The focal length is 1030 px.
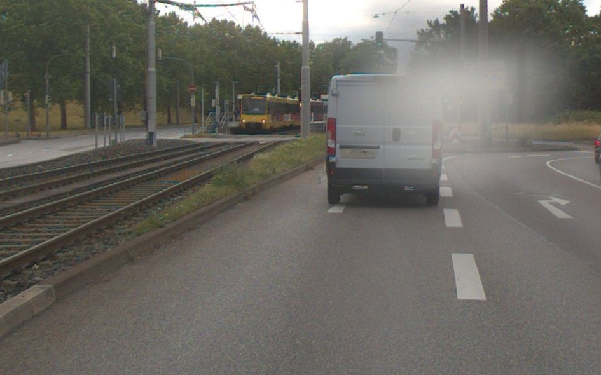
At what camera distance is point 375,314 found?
812 cm

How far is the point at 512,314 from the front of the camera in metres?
8.10

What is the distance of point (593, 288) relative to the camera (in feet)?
30.9

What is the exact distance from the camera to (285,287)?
938 cm

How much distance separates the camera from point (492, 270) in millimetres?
10494

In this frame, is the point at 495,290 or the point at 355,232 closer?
the point at 495,290

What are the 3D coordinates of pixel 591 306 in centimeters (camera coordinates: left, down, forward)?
(-242, 95, 848)

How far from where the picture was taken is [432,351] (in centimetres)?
696

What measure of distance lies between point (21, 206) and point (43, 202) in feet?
3.93

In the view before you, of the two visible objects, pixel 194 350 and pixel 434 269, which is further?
pixel 434 269

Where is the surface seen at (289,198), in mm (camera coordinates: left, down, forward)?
(205, 200, 19788)

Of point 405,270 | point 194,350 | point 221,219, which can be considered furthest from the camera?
point 221,219

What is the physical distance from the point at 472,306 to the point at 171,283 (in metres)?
2.79

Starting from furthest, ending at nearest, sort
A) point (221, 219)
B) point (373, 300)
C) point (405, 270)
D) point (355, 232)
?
point (221, 219)
point (355, 232)
point (405, 270)
point (373, 300)

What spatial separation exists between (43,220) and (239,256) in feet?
21.5

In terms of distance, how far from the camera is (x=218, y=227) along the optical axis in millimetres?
14763

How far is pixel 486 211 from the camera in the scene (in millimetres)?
17334

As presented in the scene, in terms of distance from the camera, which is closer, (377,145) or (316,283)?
(316,283)

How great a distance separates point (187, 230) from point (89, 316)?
564 cm

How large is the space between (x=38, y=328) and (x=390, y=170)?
1015cm

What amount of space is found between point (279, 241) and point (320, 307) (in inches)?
178

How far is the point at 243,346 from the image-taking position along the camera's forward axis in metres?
7.06

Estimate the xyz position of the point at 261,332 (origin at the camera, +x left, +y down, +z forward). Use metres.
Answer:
(0.28, 0.99, 7.49)
